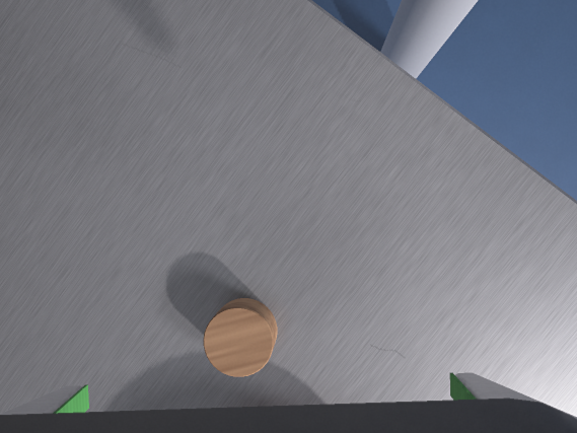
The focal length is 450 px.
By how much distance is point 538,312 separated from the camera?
22.6 centimetres

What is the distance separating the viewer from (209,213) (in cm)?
23.6

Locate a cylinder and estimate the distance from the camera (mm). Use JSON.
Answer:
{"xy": [240, 338], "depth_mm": 216}

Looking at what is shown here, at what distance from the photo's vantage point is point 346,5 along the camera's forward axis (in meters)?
0.990

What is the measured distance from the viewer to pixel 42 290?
0.800 ft

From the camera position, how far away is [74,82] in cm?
23.8

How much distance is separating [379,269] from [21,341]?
19.3 centimetres

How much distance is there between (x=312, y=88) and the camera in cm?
23.0

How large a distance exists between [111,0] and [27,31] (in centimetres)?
4.7

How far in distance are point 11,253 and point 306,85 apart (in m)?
0.179

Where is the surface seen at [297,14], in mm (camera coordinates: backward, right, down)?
(-229, 5, -102)

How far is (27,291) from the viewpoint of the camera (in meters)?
0.244

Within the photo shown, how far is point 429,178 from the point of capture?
0.227 meters

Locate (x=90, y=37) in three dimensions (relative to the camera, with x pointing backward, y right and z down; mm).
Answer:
(-237, -102, -93)

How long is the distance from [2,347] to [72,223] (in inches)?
3.04
